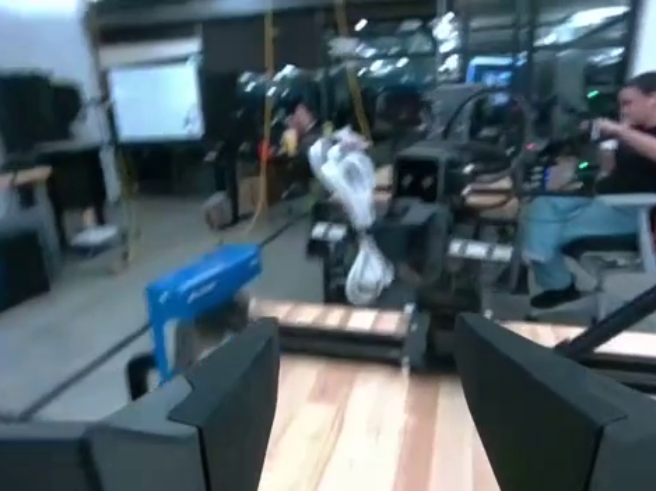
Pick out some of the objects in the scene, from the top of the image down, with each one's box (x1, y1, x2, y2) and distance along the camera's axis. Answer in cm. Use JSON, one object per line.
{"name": "whiteboard", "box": [109, 60, 204, 143], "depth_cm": 446.2}
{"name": "black monitor", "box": [199, 69, 242, 141], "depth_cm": 426.0}
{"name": "blue clamp", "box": [145, 245, 262, 383], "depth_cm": 58.5}

